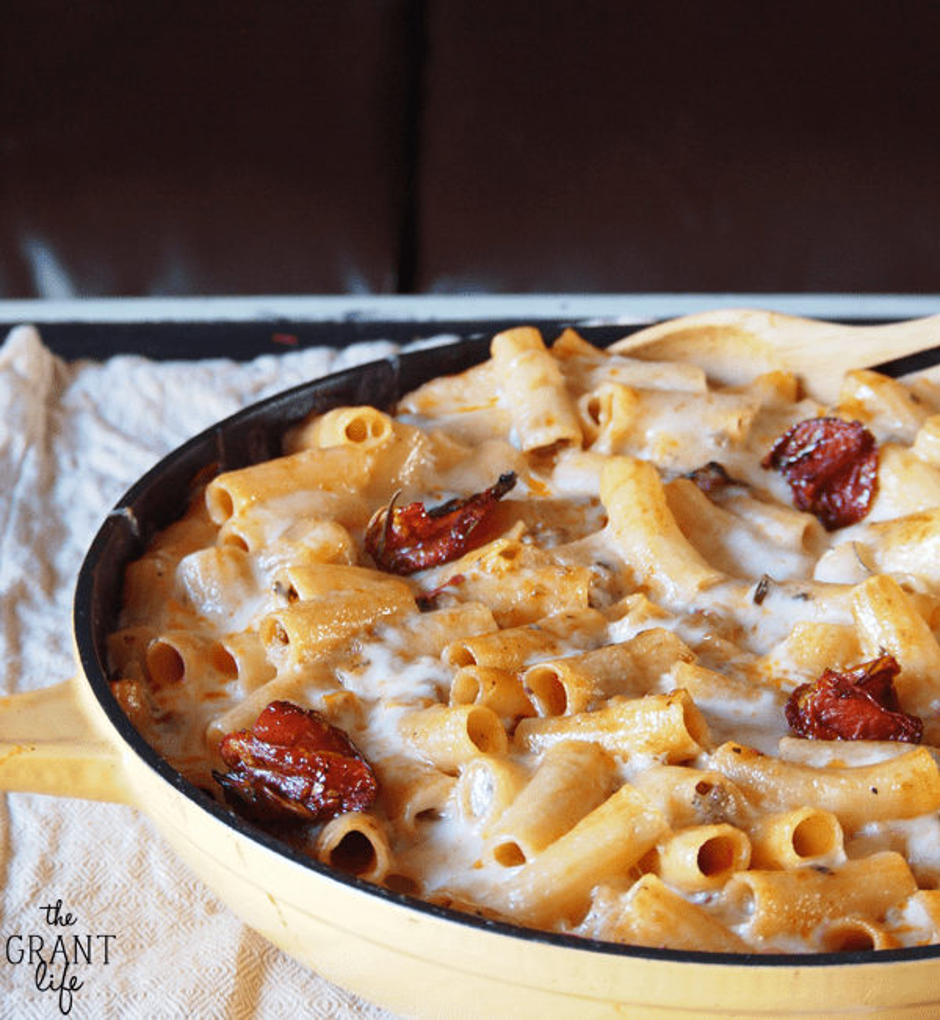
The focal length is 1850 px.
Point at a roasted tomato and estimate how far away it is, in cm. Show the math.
Pixel: (295, 768)
Edge pixels: (221, 754), (376, 784)
Size in the image = √((376 - 221)² + (784 - 754)²) = 158 px
True size ≈ 3.7 cm
Distance = focal length · true size / size in the image = 1850 · 3.7 / 158 = 43.3 cm
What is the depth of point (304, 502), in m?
0.536
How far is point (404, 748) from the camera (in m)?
0.446
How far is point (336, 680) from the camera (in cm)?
47.2
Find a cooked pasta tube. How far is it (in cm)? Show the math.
Pixel: (627, 727)
Edge pixels: (516, 730), (707, 726)
Size in the image = √((707 - 516)² + (730 - 726)²) = 191 px
True size ≈ 4.5 cm
Distance = focal length · true size / size in the image = 1850 · 4.5 / 191 = 43.6 cm
